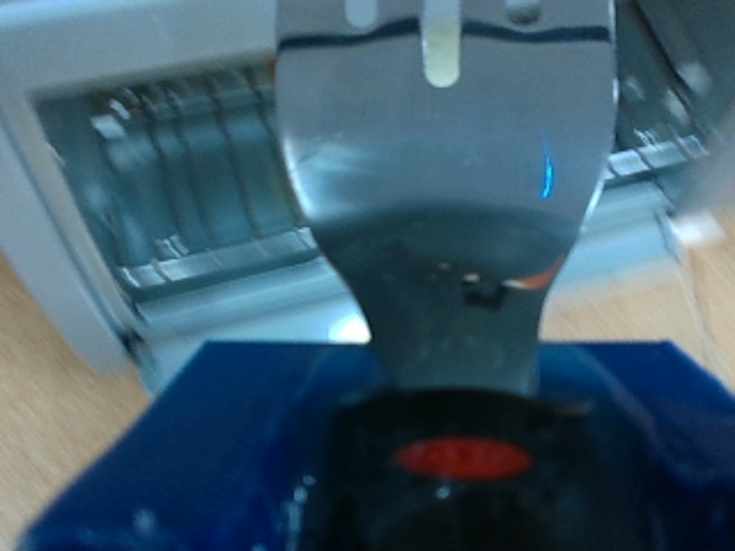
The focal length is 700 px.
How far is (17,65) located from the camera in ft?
0.61

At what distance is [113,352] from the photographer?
0.30 meters

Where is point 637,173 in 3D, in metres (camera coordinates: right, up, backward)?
(0.134, 0.052, -0.367)

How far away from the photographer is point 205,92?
0.32m

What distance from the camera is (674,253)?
0.39m

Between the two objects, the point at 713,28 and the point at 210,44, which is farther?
the point at 713,28

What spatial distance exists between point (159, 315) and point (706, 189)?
0.901ft

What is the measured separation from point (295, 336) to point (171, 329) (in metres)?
0.06

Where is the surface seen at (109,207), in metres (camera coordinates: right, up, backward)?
(-0.107, 0.026, -0.281)

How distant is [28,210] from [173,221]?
76 millimetres

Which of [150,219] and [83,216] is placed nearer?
[83,216]

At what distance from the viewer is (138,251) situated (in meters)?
0.28

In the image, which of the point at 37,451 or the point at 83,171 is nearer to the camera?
the point at 83,171

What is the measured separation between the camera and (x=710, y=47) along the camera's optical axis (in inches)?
12.61

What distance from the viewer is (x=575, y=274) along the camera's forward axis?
14.67 inches

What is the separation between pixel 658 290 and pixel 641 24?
6.75 inches

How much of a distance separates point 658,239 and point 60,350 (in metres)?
0.33

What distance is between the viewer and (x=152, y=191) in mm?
295

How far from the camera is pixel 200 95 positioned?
321 millimetres

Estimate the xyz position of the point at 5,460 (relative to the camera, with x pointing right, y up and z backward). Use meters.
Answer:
(-0.193, -0.096, -0.364)

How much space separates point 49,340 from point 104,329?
5.08 inches

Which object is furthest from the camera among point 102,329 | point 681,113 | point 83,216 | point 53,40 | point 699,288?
point 699,288

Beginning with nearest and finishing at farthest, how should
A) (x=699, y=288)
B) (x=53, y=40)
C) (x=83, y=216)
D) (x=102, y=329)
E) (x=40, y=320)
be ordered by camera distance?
(x=53, y=40)
(x=83, y=216)
(x=102, y=329)
(x=40, y=320)
(x=699, y=288)
